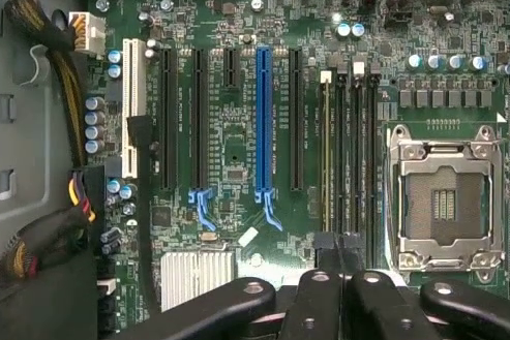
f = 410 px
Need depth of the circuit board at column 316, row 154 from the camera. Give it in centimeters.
Its depth is about 26.2 centimeters.
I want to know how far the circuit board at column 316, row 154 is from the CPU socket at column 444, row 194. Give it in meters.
Approximately 0.086 meters.
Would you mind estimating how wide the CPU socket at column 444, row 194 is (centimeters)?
7.6 centimeters, roughly.
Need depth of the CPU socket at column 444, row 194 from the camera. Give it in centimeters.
Its depth is about 26.0 centimeters.
